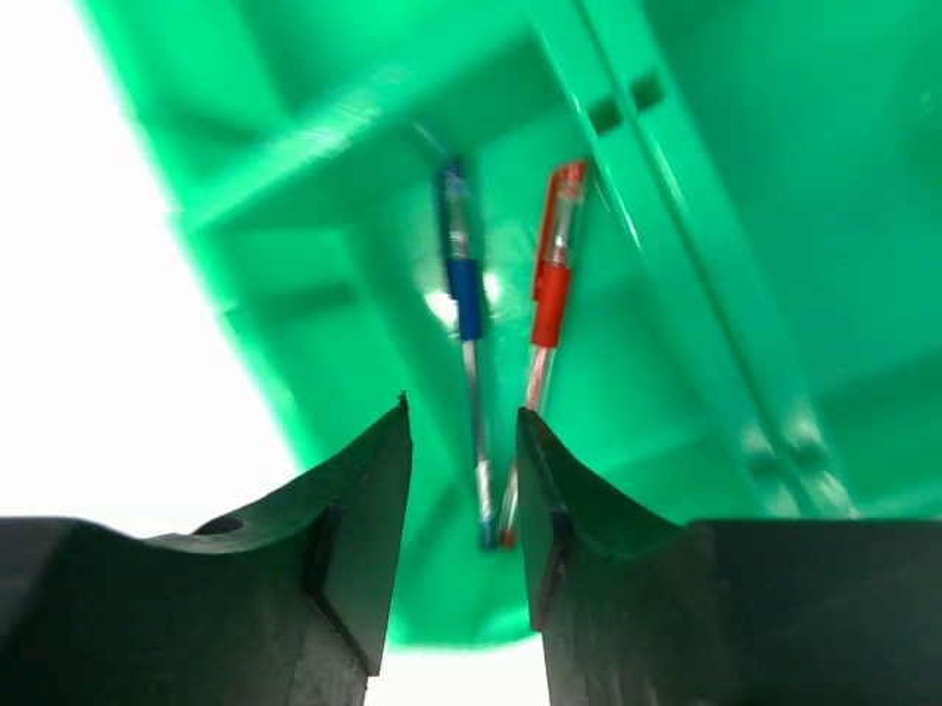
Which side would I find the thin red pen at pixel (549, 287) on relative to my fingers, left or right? Right.
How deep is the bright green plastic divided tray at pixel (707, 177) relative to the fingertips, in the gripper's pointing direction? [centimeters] 2.6 centimeters.
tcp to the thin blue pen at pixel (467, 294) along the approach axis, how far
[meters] 0.071 meters.
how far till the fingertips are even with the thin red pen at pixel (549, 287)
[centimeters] 6.8 centimeters.
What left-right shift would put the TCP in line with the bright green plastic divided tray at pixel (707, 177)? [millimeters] 53 millimeters to the right.
